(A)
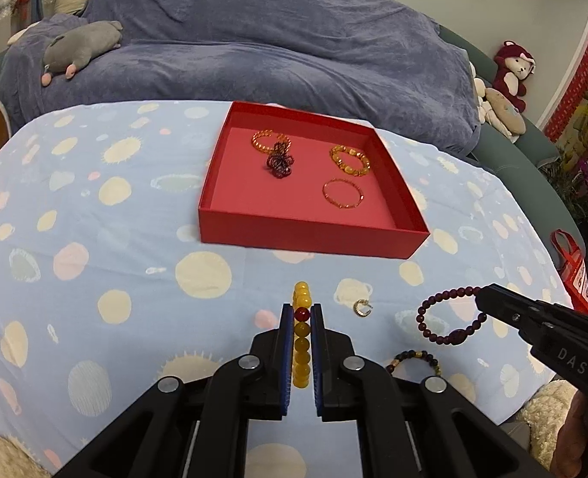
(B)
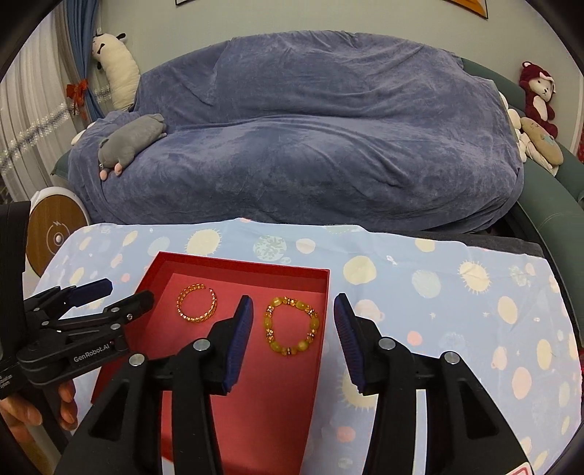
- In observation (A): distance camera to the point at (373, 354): 22 centimeters
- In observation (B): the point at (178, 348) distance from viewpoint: 24 centimeters
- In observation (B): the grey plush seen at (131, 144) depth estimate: 81 centimeters
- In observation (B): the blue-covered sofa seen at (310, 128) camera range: 78 centimeters
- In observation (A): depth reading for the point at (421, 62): 104 centimeters
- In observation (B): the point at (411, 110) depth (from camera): 80 centimeters
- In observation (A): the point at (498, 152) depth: 99 centimeters
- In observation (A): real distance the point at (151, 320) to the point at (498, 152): 148 centimeters
